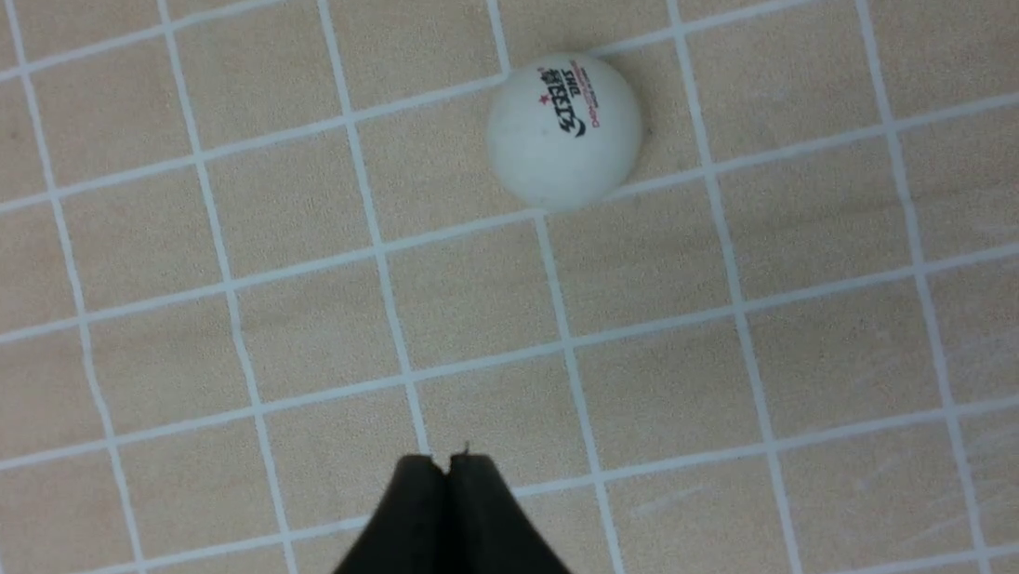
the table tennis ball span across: 3.8 centimeters.
